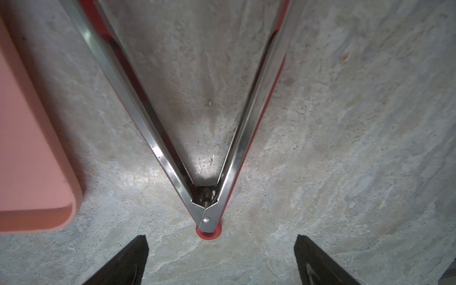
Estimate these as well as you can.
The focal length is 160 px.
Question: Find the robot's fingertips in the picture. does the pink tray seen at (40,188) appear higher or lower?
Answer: Higher.

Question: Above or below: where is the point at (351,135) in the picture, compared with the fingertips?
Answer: Above.

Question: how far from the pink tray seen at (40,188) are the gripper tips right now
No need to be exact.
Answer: 14 centimetres.

